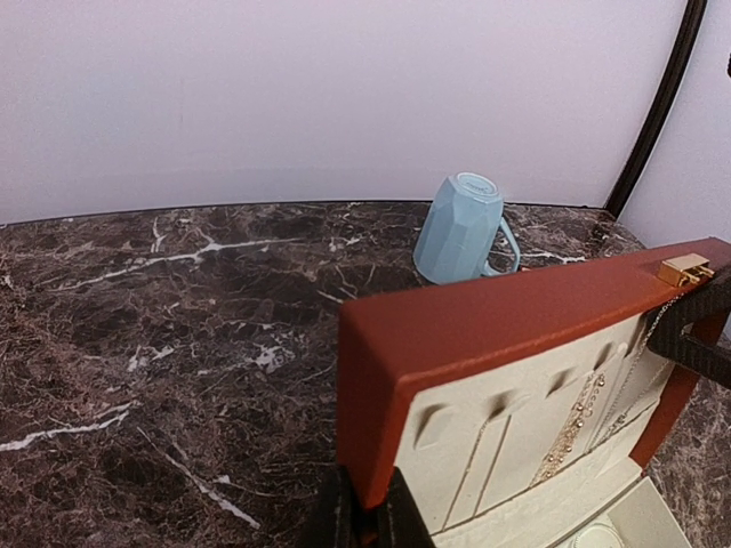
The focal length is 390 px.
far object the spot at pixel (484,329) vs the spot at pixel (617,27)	The spot at pixel (617,27)
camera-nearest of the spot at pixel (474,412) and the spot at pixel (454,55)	The spot at pixel (474,412)
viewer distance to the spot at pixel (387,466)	3 inches
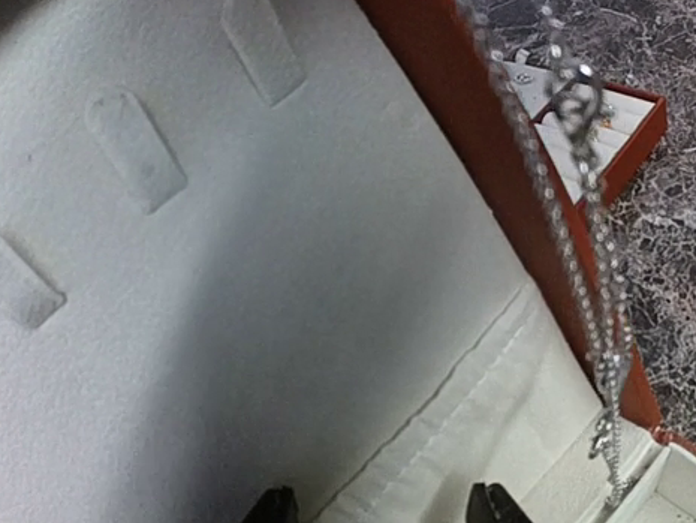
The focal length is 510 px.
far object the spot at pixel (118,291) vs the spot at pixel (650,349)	The spot at pixel (650,349)
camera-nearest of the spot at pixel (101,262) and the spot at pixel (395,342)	The spot at pixel (101,262)
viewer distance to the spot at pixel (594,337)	4 inches
